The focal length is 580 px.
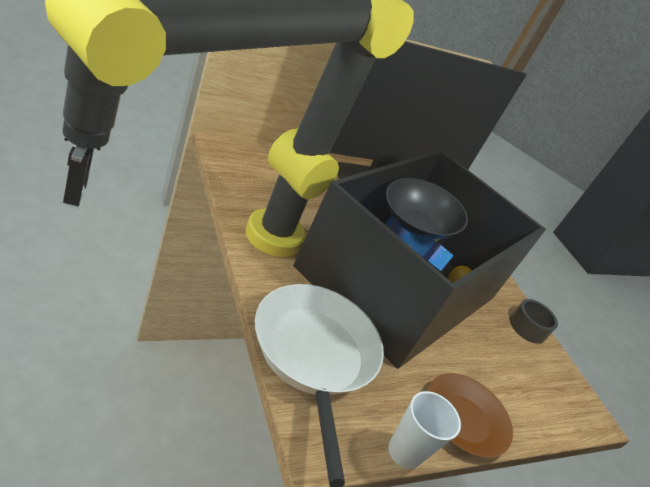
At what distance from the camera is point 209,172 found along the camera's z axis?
4.411ft

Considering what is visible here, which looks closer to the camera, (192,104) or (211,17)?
(211,17)

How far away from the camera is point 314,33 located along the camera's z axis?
853 mm

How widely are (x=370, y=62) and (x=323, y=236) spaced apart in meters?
0.333

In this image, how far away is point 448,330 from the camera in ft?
4.001

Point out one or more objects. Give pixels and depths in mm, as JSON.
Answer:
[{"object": "pan", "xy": [319, 351], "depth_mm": 1046}, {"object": "cup", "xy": [415, 438], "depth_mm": 876}, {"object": "bowl", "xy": [425, 209], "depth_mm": 1243}]

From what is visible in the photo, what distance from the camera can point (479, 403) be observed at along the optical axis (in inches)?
42.85

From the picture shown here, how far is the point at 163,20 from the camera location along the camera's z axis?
67.8 centimetres

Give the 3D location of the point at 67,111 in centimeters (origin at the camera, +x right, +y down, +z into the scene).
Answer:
(-31.4, -16.1, 71.1)

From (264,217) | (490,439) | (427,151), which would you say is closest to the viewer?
(490,439)

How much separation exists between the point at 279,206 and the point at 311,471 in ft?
1.679

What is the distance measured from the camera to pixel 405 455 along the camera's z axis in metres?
0.909

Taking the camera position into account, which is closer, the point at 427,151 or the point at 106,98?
the point at 106,98

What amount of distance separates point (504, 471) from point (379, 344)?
1311mm

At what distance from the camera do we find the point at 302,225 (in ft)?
4.310

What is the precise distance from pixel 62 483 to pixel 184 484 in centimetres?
31.6

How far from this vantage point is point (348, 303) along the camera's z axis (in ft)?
3.656

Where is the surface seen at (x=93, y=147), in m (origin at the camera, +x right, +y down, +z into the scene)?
(-0.295, -0.123, 0.741)
